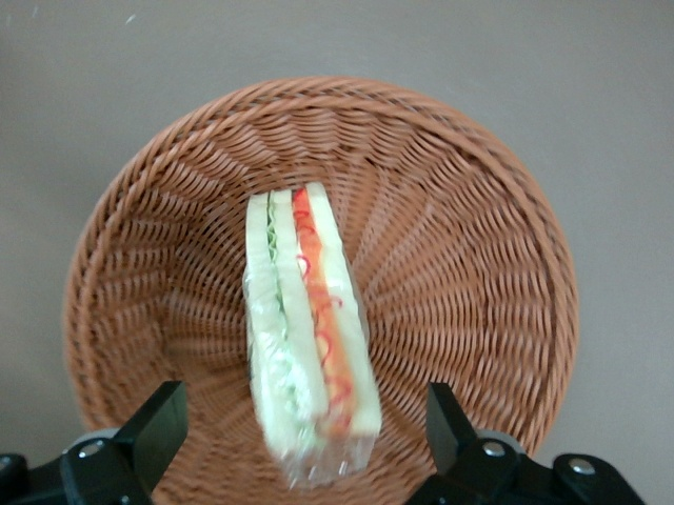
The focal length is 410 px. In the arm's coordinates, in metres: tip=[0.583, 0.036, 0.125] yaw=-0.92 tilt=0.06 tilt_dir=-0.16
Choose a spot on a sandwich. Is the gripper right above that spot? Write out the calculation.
Sandwich: pixel (308, 337)
Going straight down, the gripper lands at: (309, 385)
Offset right in the image ~ -0.001 m
Offset up in the image ~ 0.015 m
Image right, in the arm's axes = (cos(yaw), sin(yaw)) = (cos(-0.92), sin(-0.92)) = (0.606, -0.796)
Image up, in the arm's axes = (-sin(yaw), cos(yaw)) = (0.796, 0.606)
Move = offset right * image right + offset up * image up = -0.001 * (0.606, -0.796) + 0.015 * (0.796, 0.606) = (0.011, 0.010) m
Goal = tip + move = (0.583, 0.036) + (0.011, 0.010) = (0.594, 0.046) m
Distance to move = sqrt(0.011**2 + 0.010**2) = 0.015 m
Lined up (within 0.02 m)? 0.015 < 0.02, so yes
